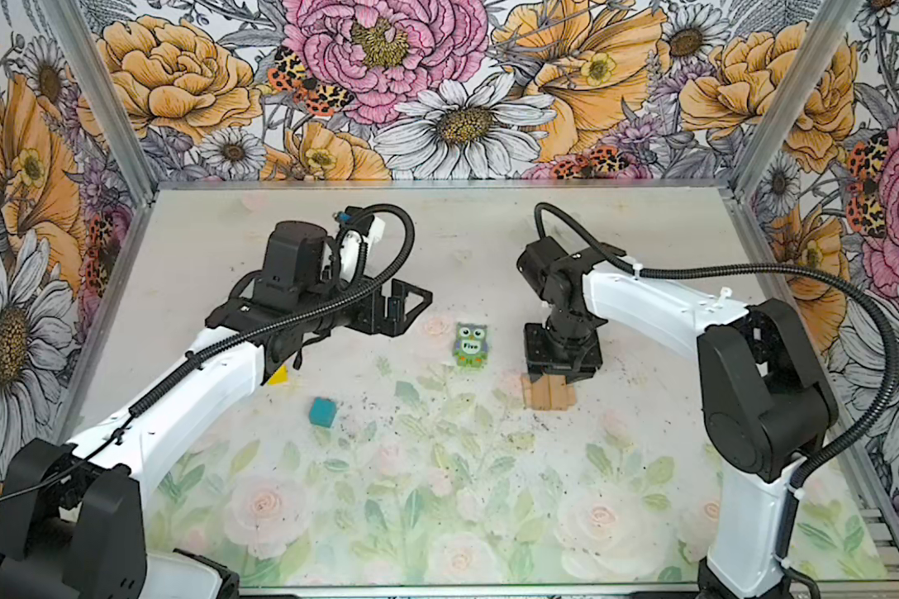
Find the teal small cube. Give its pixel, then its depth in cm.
(321, 410), 94.1 cm
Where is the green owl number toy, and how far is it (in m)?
(469, 343), 0.996 m
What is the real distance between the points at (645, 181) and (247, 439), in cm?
91.0
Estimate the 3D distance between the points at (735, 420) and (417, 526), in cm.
47.1
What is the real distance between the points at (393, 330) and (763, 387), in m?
0.383
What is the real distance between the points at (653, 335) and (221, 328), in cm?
42.3
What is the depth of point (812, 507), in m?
0.853
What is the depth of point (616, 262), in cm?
67.3
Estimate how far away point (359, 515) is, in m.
0.844
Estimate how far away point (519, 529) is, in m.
0.833
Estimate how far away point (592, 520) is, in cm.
83.9
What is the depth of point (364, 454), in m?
0.898
